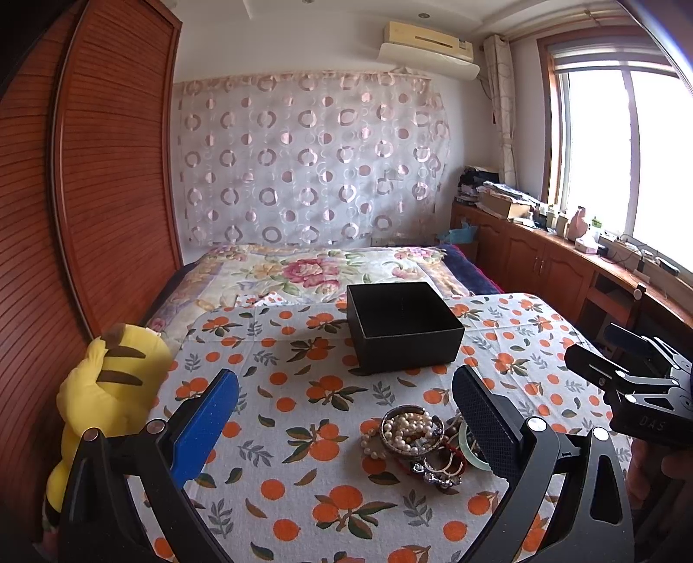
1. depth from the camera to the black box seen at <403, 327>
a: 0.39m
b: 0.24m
a: 0.39m
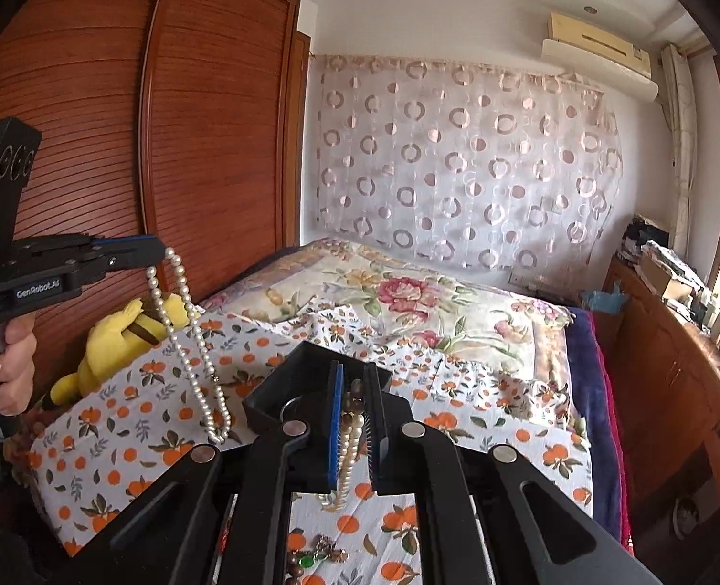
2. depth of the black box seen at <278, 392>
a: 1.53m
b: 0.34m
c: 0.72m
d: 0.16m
b: 0.34m
